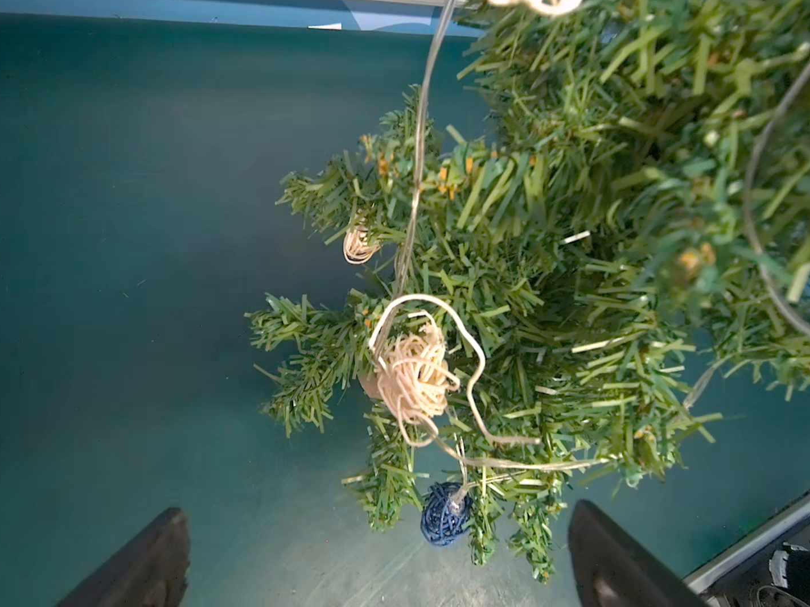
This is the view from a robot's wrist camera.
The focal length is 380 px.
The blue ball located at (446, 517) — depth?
Roughly 20.7 cm.
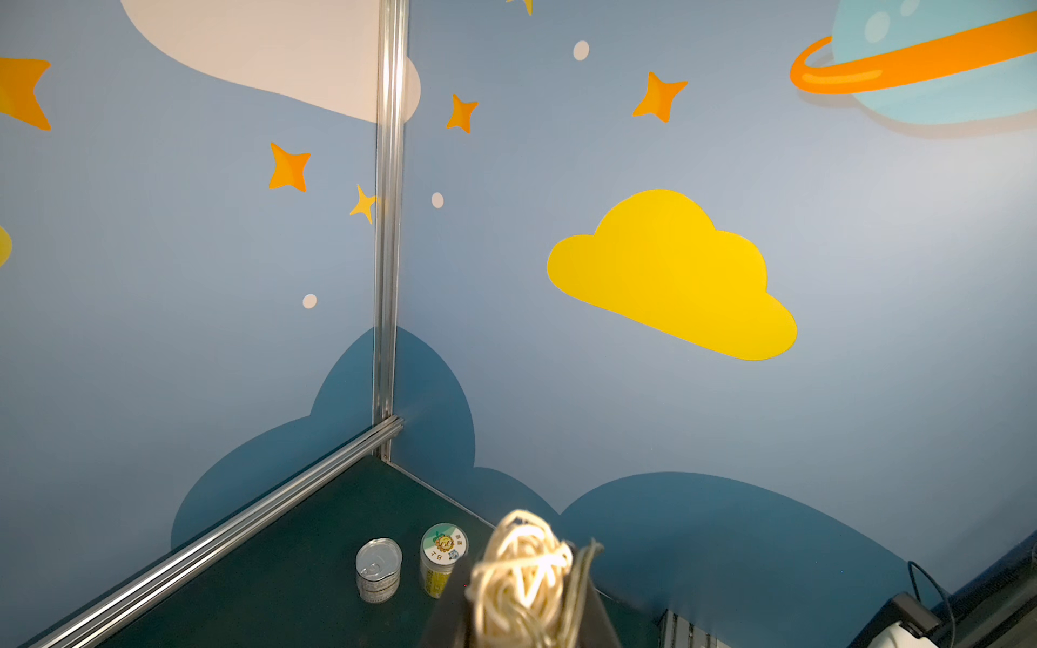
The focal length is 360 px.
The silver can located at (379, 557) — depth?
Roughly 60.7 cm.
